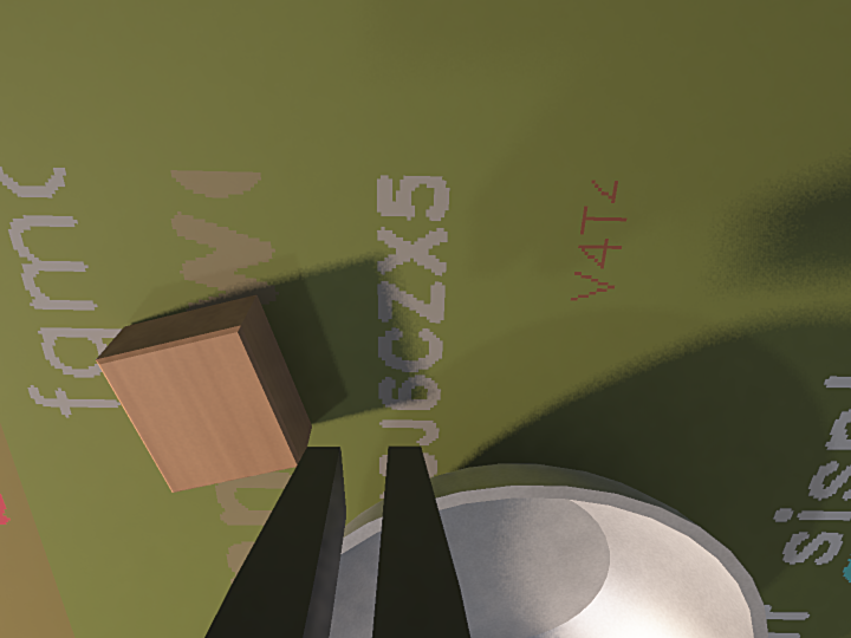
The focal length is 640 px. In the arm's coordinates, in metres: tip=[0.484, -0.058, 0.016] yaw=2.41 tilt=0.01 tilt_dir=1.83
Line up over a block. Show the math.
Block: at (209, 394)
Spot straight below the gripper: (380, 351)
Gap right in the picture: about -0.033 m
Gap up in the picture: about 0.000 m
Picture right, in the arm's axes = (cos(yaw), sin(yaw)) = (cos(2.41), sin(2.41)) = (-0.744, 0.668)
Picture up, in the arm's axes = (-sin(yaw), cos(yaw)) = (-0.668, -0.744)
Move = gap right * picture right + gap up * picture up = -0.033 * (-0.744, 0.668) + 0.000 * (-0.668, -0.744) = (0.025, -0.022) m
Goal = tip + move = (0.484, -0.058) + (0.025, -0.022) = (0.509, -0.080) m
Length of the move = sqrt(0.025^2 + (-0.022)^2) = 0.033 m
Lined up already (within 0.02 m)? 0.033 >= 0.02, so no
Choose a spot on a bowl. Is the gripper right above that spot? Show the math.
Bowl: at (564, 561)
Spot straight below the gripper: (380, 351)
Gap right in the picture: about 0.046 m
Gap up in the picture: about -0.061 m
Picture right, in the arm's axes = (cos(yaw), sin(yaw)) = (cos(2.41), sin(2.41)) = (-0.744, 0.668)
Picture up, in the arm's axes = (-sin(yaw), cos(yaw)) = (-0.668, -0.744)
Move = gap right * picture right + gap up * picture up = 0.046 * (-0.744, 0.668) + (-0.061) * (-0.668, -0.744) = (0.007, 0.076) m
Goal = tip + move = (0.484, -0.058) + (0.007, 0.076) = (0.491, 0.018) m
Length of the move = sqrt(0.007^2 + 0.076^2) = 0.076 m
Lined up (within 0.02 m)? 0.076 >= 0.02, so no
